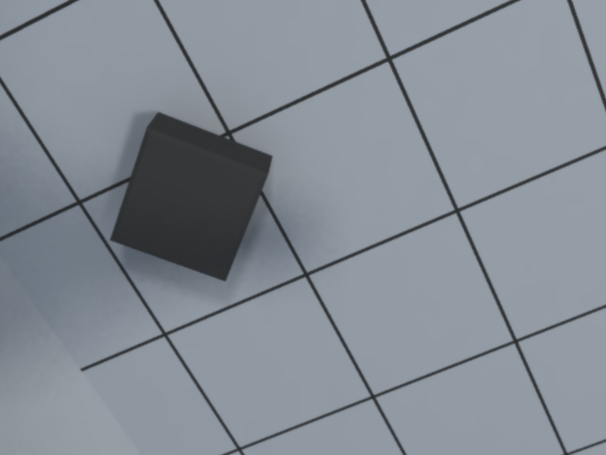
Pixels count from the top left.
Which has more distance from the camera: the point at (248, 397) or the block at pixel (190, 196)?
the point at (248, 397)

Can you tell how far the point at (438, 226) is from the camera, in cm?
around 26.2 centimeters

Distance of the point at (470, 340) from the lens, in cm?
around 27.9 centimeters

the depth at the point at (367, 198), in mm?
around 259 millimeters

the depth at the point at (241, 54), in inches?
around 9.6 inches

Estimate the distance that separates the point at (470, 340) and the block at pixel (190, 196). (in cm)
around 10.8 centimeters

